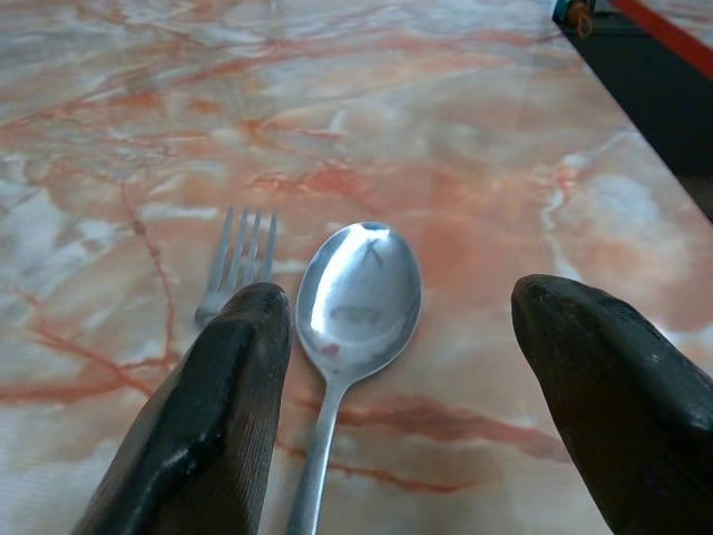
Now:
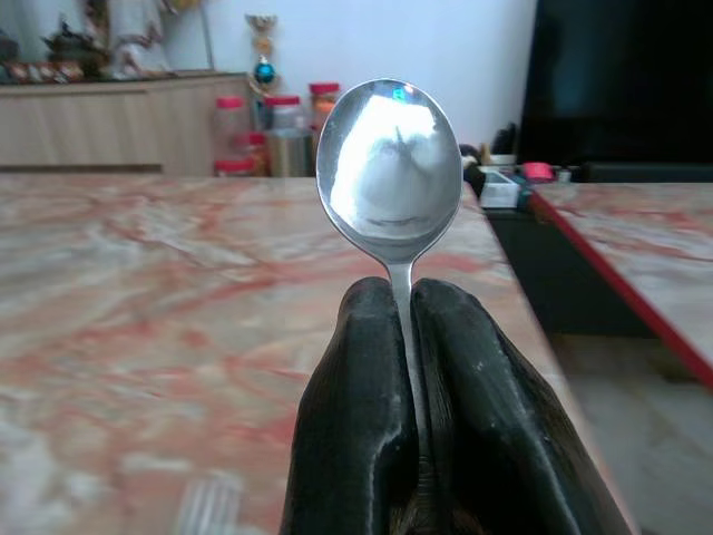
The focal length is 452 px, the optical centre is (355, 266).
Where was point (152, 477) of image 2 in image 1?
[176, 223]
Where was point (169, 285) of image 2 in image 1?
[167, 62]
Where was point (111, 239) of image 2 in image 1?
[89, 23]
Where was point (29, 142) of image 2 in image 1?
out of view
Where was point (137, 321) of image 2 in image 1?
[134, 93]
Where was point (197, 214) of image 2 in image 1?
[188, 0]
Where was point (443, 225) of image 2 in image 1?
moved
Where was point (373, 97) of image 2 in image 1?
moved
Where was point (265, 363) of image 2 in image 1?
[292, 126]
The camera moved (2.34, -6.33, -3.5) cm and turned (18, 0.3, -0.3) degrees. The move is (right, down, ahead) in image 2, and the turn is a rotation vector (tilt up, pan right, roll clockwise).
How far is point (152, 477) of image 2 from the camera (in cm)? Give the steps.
In image 1: (176, 223)
Lens distortion: small
Without the rotation = (176, 223) rotated by (-18, -0.3, 0.3) degrees = (170, 366)
Disparity in y = 366 - 477 = -111 px
Pixels from centre = 366 - 266 = 100 px
Depth = (focal length * move down - pixels from centre * move ahead) / disparity = (452 * (-6.33) - 100 * (-3.5)) / (-111) = (-2861.16 - (-350)) / (-111) = -2511.16 / (-111) = 22.6 cm
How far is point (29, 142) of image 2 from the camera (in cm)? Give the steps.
In image 1: out of view, so can't triangulate
Depth by eye: about 97.0 cm
